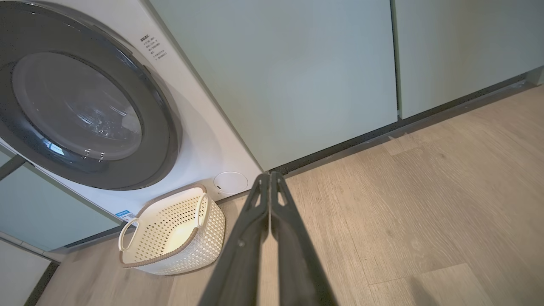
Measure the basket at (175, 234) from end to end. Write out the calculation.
Actual size ≈ 30.8 cm
Endpoints: (120, 254), (225, 217)
Apparent size = sqrt((225 - 120)^2 + (254 - 217)^2) = 111 px
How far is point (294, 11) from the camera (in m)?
0.377
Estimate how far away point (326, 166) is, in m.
0.664
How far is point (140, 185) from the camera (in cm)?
59.6
